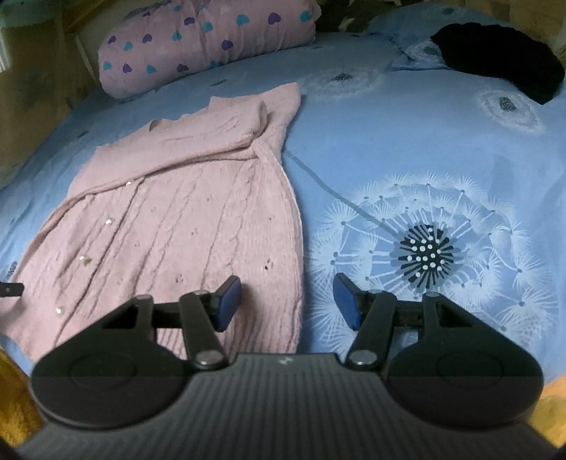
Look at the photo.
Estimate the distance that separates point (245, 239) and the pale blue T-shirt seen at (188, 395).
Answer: no pale blue T-shirt in view
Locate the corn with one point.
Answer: corn not found
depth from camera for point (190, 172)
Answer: 299 millimeters
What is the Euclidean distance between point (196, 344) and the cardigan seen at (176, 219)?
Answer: 201 millimeters
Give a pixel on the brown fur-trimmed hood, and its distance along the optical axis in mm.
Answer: not visible
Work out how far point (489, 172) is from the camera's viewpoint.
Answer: 199 millimeters
